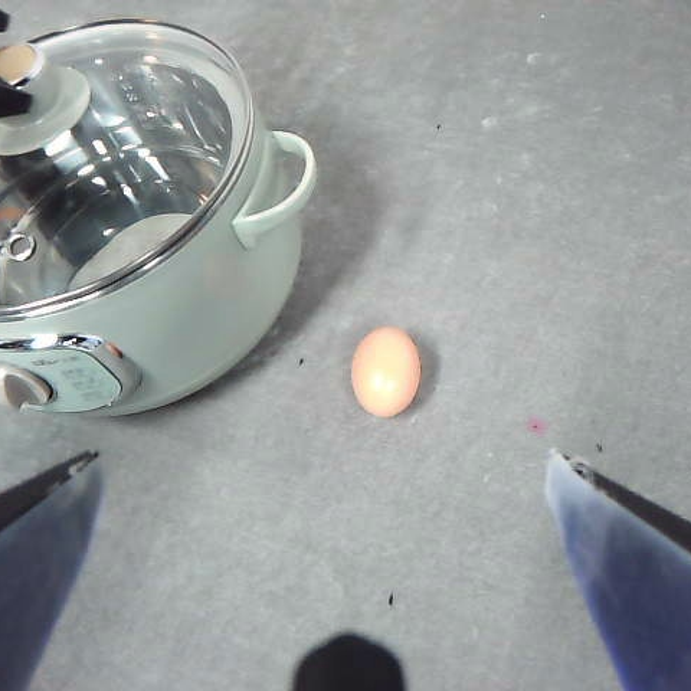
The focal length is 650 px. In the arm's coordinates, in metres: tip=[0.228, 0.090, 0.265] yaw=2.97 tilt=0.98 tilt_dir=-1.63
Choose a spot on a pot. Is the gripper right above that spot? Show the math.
Pot: pixel (94, 248)
Going straight down, the gripper lands at: (410, 663)
Error right in the picture ≈ -0.220 m
Error up in the picture ≈ 0.278 m
Picture right, in the arm's axes = (cos(yaw), sin(yaw)) = (cos(2.97), sin(2.97)) = (-0.985, 0.171)
Picture up, in the arm's axes = (-sin(yaw), cos(yaw)) = (-0.171, -0.985)
Move = error right × picture right + error up × picture up = -0.220 × (-0.985, 0.171) + 0.278 × (-0.171, -0.985) = (0.169, -0.311) m
Goal = tip + move = (0.228, 0.090) + (0.169, -0.311) = (0.397, -0.221) m
Distance to move = √(0.169² + (-0.311)²) = 0.354 m
Lined up (within 0.02 m)? 0.354 ≥ 0.02, so no
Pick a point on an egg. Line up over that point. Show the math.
Egg: pixel (385, 360)
Going straight down, the gripper lands at: (410, 663)
Error right in the picture ≈ -0.005 m
Error up in the picture ≈ 0.157 m
Picture right, in the arm's axes = (cos(yaw), sin(yaw)) = (cos(2.97), sin(2.97)) = (-0.985, 0.171)
Picture up, in the arm's axes = (-sin(yaw), cos(yaw)) = (-0.171, -0.985)
Move = error right × picture right + error up × picture up = -0.005 × (-0.985, 0.171) + 0.157 × (-0.171, -0.985) = (-0.022, -0.155) m
Goal = tip + move = (0.228, 0.090) + (-0.022, -0.155) = (0.206, -0.065) m
Distance to move = √((-0.022)² + (-0.155)²) = 0.157 m
Lined up before the move (within 0.02 m)? 0.157 ≥ 0.02, so no
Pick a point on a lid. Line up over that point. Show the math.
Lid: pixel (33, 212)
Going straight down, the gripper lands at: (410, 663)
Error right in the picture ≈ -0.250 m
Error up in the picture ≈ 0.284 m
Picture right, in the arm's axes = (cos(yaw), sin(yaw)) = (cos(2.97), sin(2.97)) = (-0.985, 0.171)
Picture up, in the arm's axes = (-sin(yaw), cos(yaw)) = (-0.171, -0.985)
Move = error right × picture right + error up × picture up = -0.250 × (-0.985, 0.171) + 0.284 × (-0.171, -0.985) = (0.198, -0.322) m
Goal = tip + move = (0.228, 0.090) + (0.198, -0.322) = (0.426, -0.232) m
Distance to move = √(0.198² + (-0.322)²) = 0.378 m
Lined up before the move (within 0.02 m)? 0.378 ≥ 0.02, so no
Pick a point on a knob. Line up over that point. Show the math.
Knob: pixel (15, 387)
Going straight down, the gripper lands at: (410, 663)
Error right in the picture ≈ -0.209 m
Error up in the picture ≈ 0.129 m
Picture right, in the arm's axes = (cos(yaw), sin(yaw)) = (cos(2.97), sin(2.97)) = (-0.985, 0.171)
Picture up, in the arm's axes = (-sin(yaw), cos(yaw)) = (-0.171, -0.985)
Move = error right × picture right + error up × picture up = -0.209 × (-0.985, 0.171) + 0.129 × (-0.171, -0.985) = (0.184, -0.163) m
Goal = tip + move = (0.228, 0.090) + (0.184, -0.163) = (0.412, -0.073) m
Distance to move = √(0.184² + (-0.163)²) = 0.246 m
Lined up before the move (within 0.02 m)? 0.246 ≥ 0.02, so no
